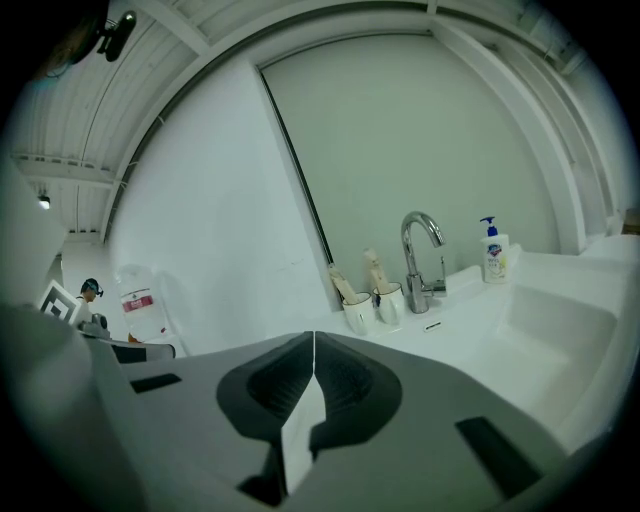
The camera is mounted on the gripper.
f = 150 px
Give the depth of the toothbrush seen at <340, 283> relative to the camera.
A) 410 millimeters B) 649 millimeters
A) 410 millimeters
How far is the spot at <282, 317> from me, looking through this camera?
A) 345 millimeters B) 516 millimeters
B) 516 millimeters
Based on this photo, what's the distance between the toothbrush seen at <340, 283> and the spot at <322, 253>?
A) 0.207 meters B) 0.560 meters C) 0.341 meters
A) 0.207 meters
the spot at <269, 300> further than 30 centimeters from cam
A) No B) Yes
B) Yes
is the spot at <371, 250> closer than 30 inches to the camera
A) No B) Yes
B) Yes
